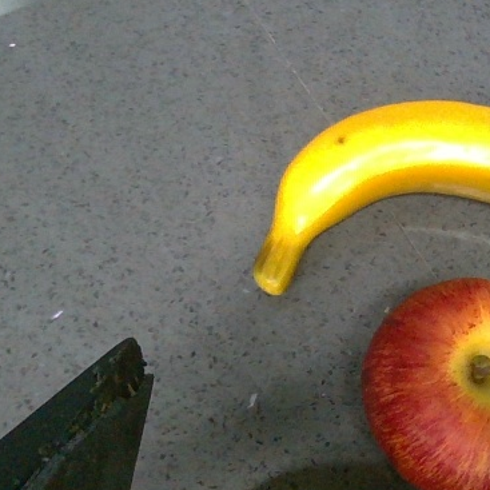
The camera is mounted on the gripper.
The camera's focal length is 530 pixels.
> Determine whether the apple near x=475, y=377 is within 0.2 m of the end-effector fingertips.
Yes.
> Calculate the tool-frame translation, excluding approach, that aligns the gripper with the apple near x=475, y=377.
Right: 0.042 m, then down: 0.047 m.
